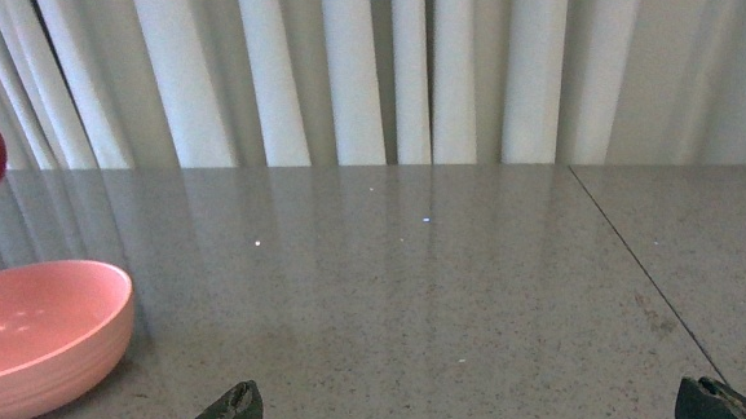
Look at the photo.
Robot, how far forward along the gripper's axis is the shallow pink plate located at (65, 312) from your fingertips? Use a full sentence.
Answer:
Along the tool axis, the shallow pink plate located at (65, 312) sits beyond the tool tip by 24.1 cm.
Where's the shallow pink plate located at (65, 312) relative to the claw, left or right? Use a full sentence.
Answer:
To bring the tool in line with the shallow pink plate located at (65, 312), nudge it left.
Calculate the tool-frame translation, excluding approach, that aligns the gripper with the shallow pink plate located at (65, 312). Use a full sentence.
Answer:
In the gripper's frame, pointing the fingers straight at the shallow pink plate located at (65, 312) calls for a shift of 26.9 cm to the left and 14.5 cm down.
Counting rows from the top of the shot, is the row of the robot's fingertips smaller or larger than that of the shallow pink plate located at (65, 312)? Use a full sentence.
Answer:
The row number is larger for the robot's fingertips.
